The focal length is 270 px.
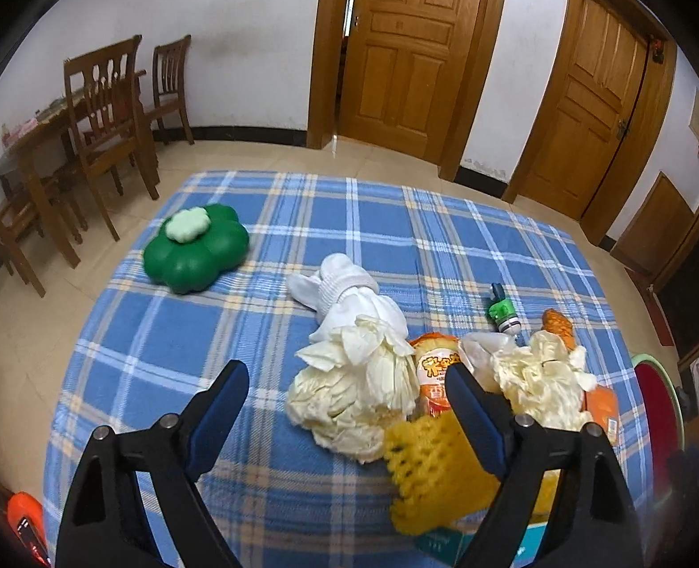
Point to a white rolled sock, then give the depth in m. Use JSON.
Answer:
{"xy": [339, 280], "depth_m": 0.158}

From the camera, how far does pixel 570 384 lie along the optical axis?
0.09 metres

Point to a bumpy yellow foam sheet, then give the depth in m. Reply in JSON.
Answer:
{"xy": [436, 471], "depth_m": 0.084}

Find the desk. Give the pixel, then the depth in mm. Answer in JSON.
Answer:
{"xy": [183, 387], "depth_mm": 141}

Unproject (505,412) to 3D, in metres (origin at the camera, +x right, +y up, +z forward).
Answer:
(0.050, -0.041, 0.071)

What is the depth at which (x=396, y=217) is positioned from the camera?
0.28 meters

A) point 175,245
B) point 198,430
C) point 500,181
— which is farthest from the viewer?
point 500,181

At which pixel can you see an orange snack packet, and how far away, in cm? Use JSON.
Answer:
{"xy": [434, 373], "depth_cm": 14.5}

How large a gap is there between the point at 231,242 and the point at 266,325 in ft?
0.24

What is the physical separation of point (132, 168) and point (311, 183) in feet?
6.99

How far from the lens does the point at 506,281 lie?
234 mm

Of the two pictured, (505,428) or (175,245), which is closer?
(505,428)

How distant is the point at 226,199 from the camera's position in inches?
10.64

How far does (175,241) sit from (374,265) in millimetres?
165

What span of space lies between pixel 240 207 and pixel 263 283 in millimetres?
110

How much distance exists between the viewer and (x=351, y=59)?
1.40 meters

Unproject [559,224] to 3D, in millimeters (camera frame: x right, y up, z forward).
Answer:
(1530, 443, 1526)

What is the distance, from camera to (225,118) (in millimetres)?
1578

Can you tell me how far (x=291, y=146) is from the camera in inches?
66.14

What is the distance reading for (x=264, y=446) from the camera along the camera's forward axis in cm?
12.8

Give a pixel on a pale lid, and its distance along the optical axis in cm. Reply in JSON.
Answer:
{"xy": [187, 225], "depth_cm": 18.3}

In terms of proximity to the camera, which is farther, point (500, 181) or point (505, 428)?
point (500, 181)
